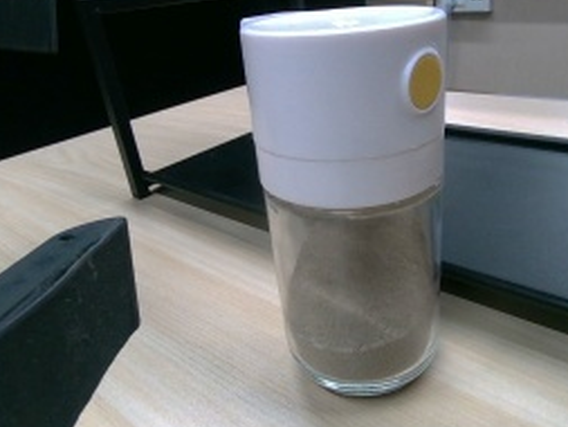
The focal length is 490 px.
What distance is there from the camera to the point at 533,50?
4.822ft

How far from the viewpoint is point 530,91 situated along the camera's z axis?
1.523 metres

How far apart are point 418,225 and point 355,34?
0.062 meters

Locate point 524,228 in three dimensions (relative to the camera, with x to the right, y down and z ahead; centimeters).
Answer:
(12.7, 0.8, 24.9)

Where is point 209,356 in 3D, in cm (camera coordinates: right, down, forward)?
(-3.0, 6.0, 21.0)

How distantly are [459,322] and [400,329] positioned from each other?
57 mm

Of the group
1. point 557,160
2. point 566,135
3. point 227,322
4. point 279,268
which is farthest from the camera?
point 566,135

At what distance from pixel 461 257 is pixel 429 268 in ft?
0.266

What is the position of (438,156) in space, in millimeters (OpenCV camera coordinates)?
(46, -17, 142)

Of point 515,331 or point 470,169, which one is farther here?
point 470,169

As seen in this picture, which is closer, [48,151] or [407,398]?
[407,398]

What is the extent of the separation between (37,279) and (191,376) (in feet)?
0.464

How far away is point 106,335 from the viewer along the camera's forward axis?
86 millimetres

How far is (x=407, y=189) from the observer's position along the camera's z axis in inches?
5.38

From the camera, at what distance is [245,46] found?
0.134 meters

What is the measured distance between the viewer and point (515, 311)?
0.677ft

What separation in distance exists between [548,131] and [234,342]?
0.341 metres

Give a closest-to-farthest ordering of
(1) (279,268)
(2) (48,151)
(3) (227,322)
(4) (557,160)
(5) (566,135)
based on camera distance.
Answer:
(1) (279,268), (3) (227,322), (4) (557,160), (5) (566,135), (2) (48,151)

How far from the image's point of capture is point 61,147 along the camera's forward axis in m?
0.507

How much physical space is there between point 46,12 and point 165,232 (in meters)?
0.142

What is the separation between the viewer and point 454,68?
65.88 inches

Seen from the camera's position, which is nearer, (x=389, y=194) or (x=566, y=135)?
(x=389, y=194)

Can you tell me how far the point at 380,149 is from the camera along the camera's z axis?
0.421ft
